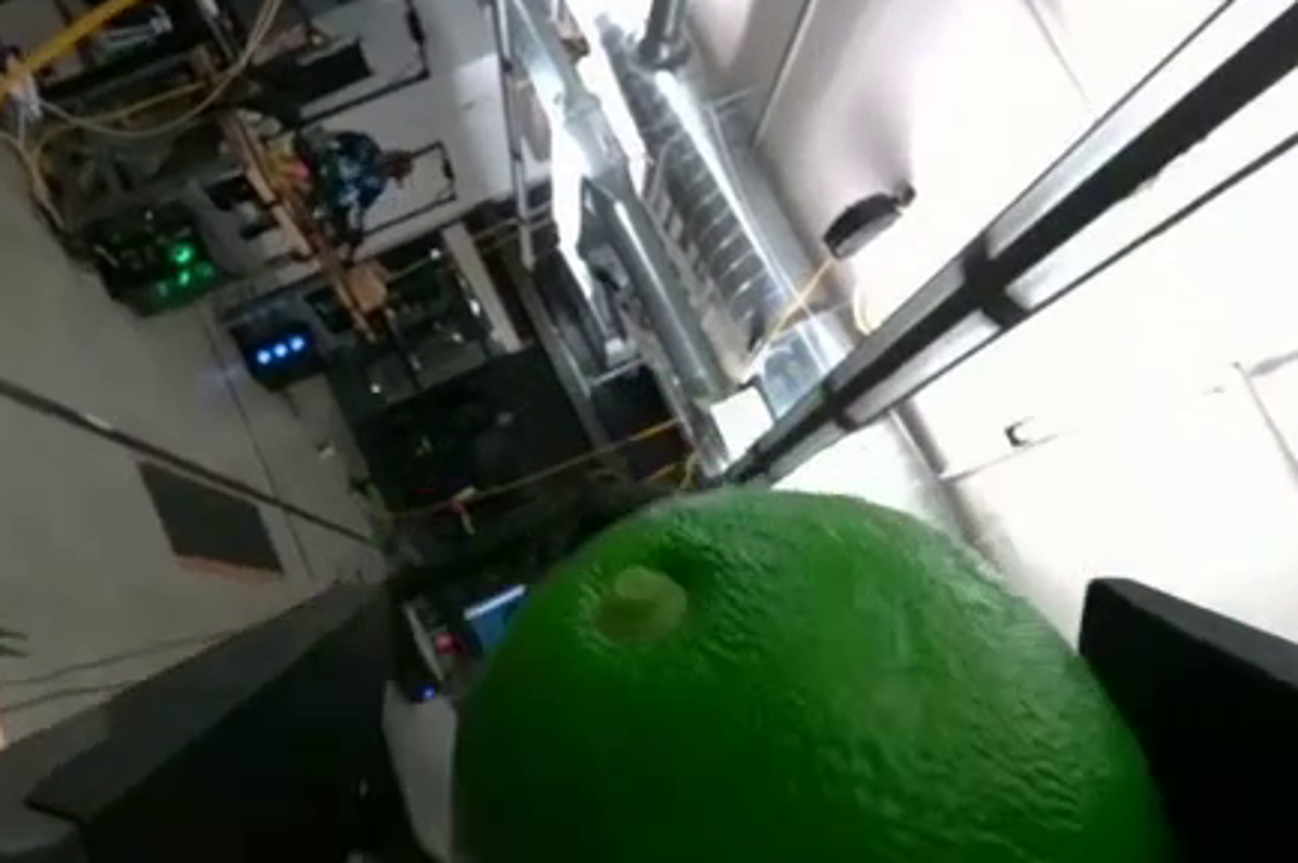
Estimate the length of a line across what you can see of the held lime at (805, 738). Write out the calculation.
Real span ≈ 5.7 cm
Endpoints: (457, 738), (1134, 738)
Apparent span = 1134 - 457 = 677 px
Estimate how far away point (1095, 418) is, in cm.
321.9
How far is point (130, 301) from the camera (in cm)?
418.9
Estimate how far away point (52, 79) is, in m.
3.777
